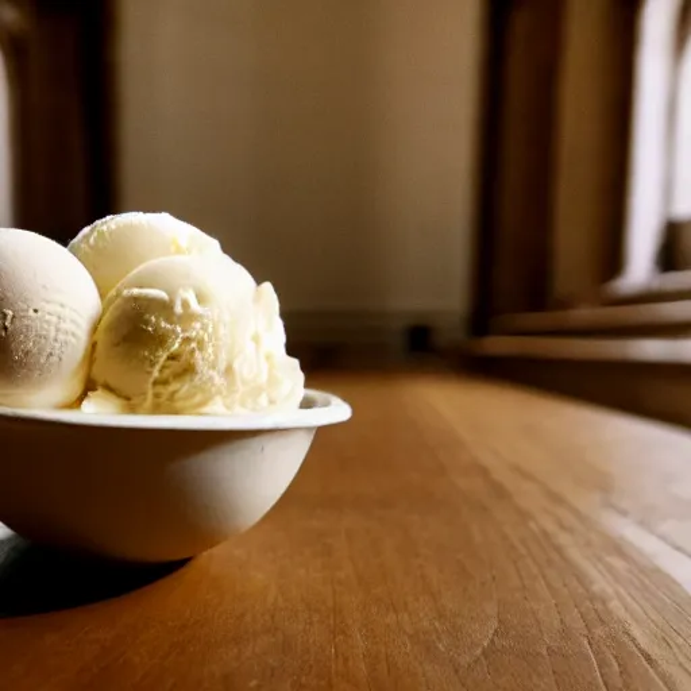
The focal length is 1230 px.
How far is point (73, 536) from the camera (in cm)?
37.1
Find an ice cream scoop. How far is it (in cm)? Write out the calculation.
Position in the image: (190, 343)
Edges: (96, 340), (282, 343)
Span in pixels = sqrt((282 - 96)^2 + (343 - 340)^2) = 186 px
Actual span: about 5.8 cm
Depth = focal length * actual span / span in pixels = 1230 * 5.8 / 186 = 38.4 cm
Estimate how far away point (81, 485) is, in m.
0.360
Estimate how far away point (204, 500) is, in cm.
37.2
